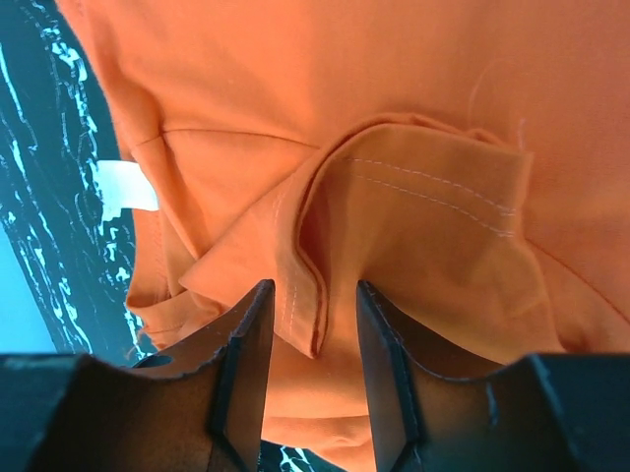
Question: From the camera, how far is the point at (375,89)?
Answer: It's 114 mm away.

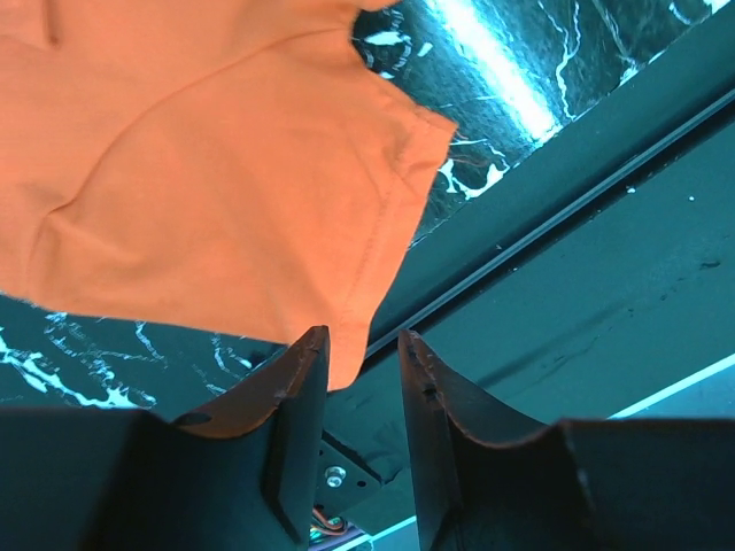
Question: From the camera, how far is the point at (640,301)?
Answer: It's 228 mm away.

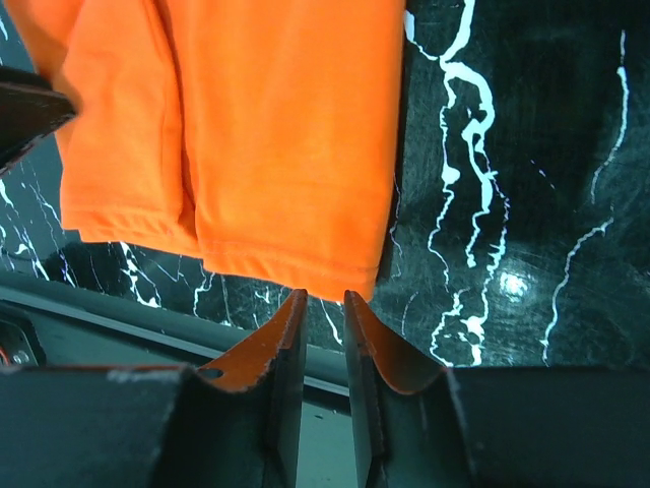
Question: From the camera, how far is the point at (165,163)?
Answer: It's 204 mm away.

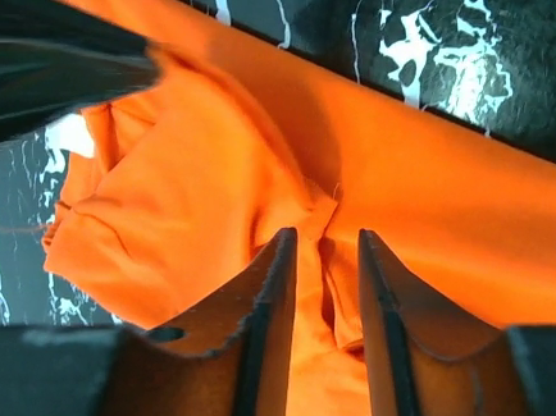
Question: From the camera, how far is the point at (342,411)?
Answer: It's 231 mm away.

